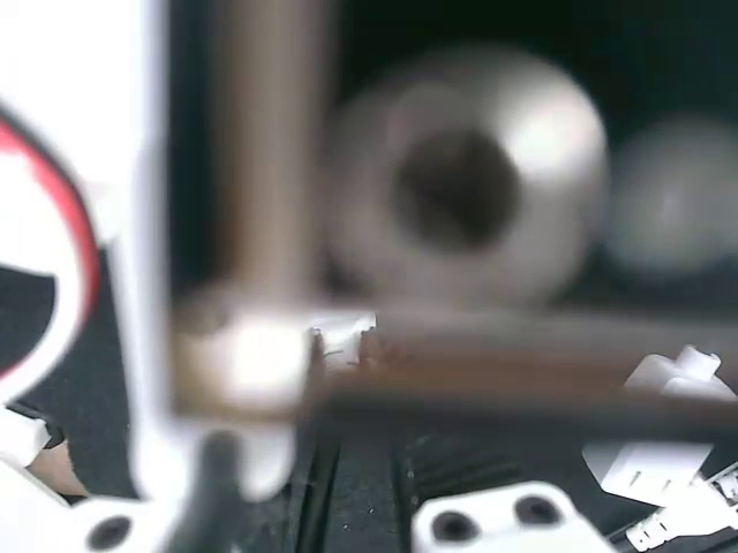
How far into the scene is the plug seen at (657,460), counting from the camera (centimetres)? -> 18.3 cm
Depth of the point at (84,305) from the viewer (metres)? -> 0.174 m
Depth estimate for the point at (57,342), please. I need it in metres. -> 0.180 m
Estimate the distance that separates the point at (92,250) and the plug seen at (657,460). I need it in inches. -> 7.9 in
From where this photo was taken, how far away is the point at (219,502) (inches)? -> 3.2 in
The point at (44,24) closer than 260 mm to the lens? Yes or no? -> Yes
